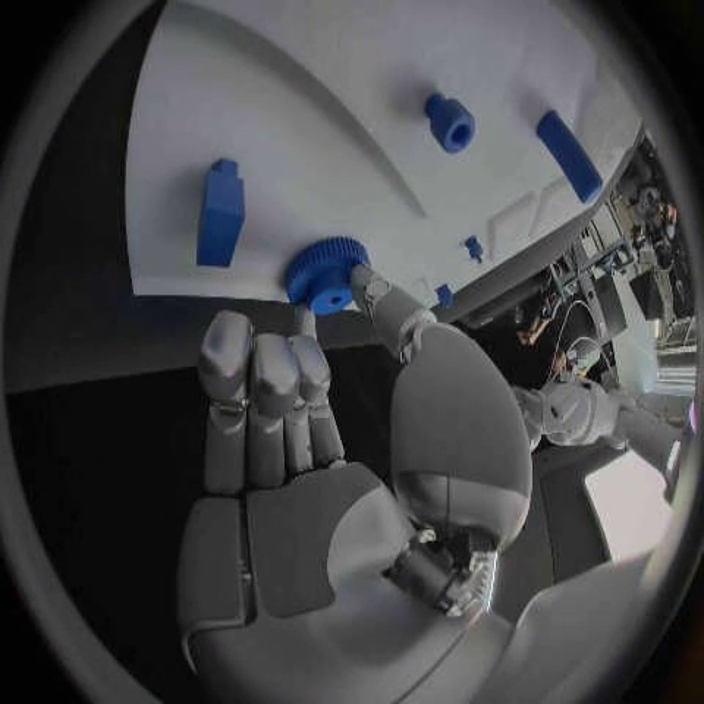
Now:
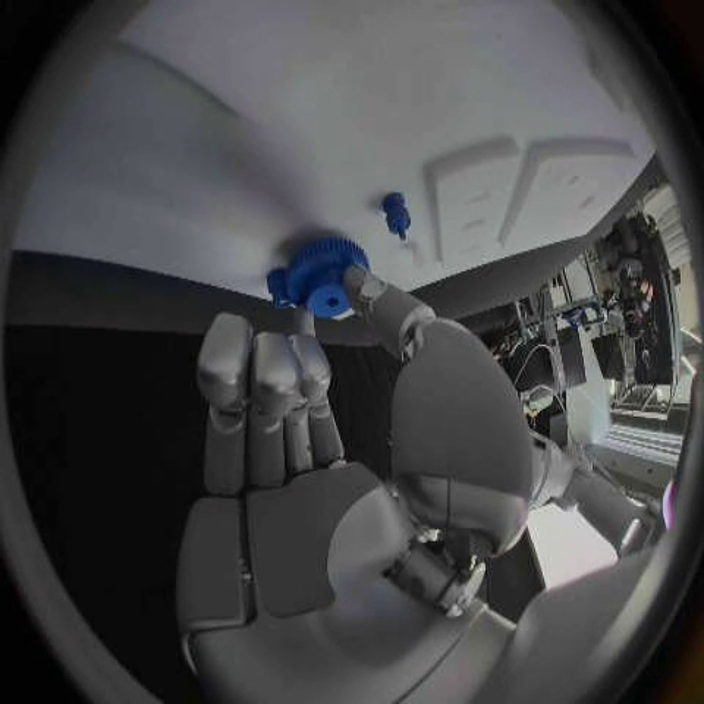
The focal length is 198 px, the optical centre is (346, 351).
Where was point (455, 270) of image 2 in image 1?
[499, 262]
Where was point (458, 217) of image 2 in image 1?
[504, 237]
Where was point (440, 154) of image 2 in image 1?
[497, 213]
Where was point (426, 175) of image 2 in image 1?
[488, 224]
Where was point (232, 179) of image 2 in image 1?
[401, 245]
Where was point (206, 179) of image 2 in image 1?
[388, 246]
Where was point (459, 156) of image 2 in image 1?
[506, 211]
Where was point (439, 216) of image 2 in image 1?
[494, 241]
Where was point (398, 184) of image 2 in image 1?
[474, 231]
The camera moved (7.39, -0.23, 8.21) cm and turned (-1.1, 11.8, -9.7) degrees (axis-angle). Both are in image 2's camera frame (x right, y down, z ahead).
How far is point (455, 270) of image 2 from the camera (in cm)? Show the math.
Same point in image 1: (499, 262)
Lens distortion: too large to triangulate
Depth by eye ≈ 21.0 cm
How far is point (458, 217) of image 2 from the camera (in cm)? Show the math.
Same point in image 1: (504, 237)
Lens distortion: too large to triangulate
Depth by eye ≈ 10.9 cm
